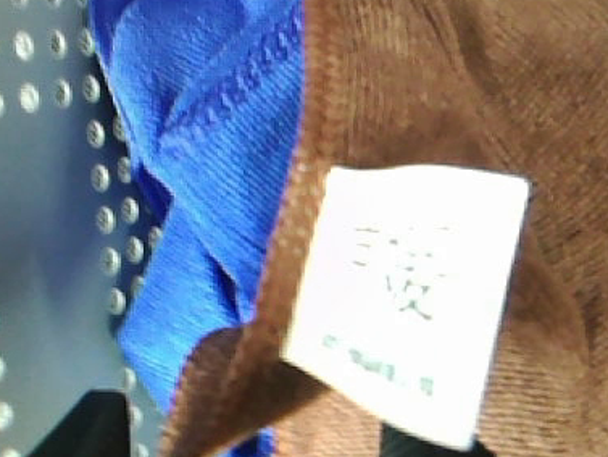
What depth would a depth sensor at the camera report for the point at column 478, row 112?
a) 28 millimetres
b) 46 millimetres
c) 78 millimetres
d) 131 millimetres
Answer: d) 131 millimetres
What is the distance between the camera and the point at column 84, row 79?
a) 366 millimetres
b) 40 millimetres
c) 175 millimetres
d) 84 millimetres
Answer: c) 175 millimetres
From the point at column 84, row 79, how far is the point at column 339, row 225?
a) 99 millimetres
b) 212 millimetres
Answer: a) 99 millimetres
